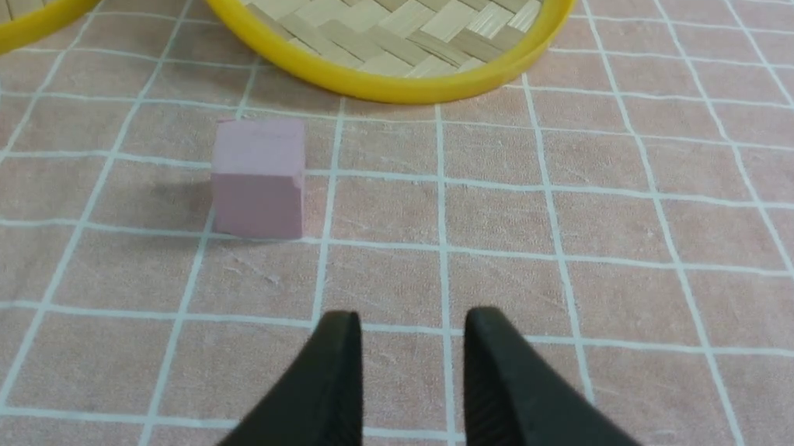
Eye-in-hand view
Q: For a two-finger grasp, how wide is the pink cube @ x=259, y=150? Use metres.
A: approx. 0.034 metres
Q: what depth is the pink cube @ x=259, y=150 at
Use metres.
A: approx. 0.269 metres
